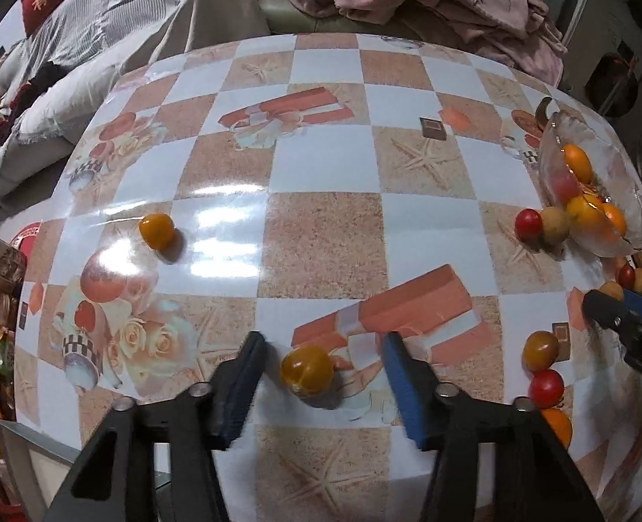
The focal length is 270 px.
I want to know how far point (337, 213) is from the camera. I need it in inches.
Around 5.9 in.
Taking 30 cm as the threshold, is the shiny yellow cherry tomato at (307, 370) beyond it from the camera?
no
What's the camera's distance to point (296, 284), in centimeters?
13.5 cm from the camera.
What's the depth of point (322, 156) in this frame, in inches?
Its depth is about 6.5 in.
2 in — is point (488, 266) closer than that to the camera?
no
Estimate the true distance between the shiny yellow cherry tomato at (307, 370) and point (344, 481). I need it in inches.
Just about 2.5 in.
